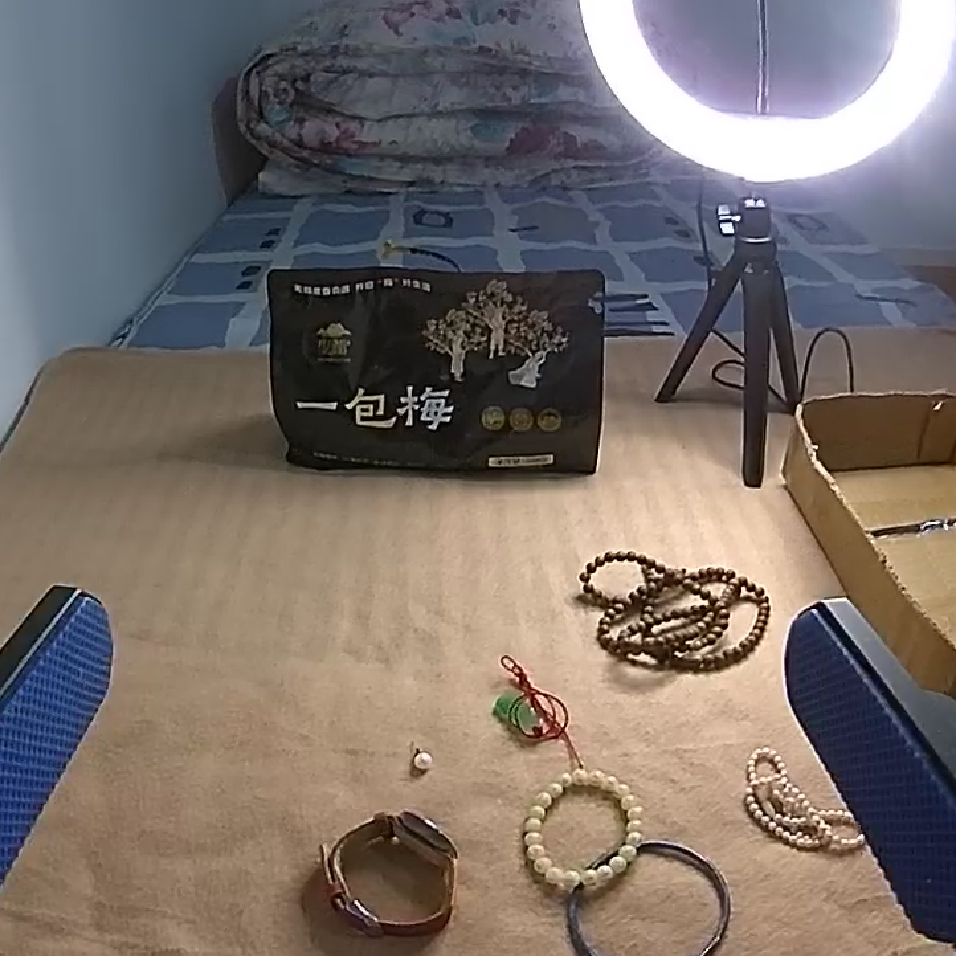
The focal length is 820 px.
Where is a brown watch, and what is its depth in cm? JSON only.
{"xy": [411, 832], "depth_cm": 31.5}
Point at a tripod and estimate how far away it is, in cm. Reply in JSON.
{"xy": [756, 276], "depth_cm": 56.2}
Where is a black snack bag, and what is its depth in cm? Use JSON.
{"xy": [388, 366], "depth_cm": 57.4}
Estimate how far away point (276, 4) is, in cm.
162.7
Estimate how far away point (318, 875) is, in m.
0.309
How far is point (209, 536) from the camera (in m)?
0.526
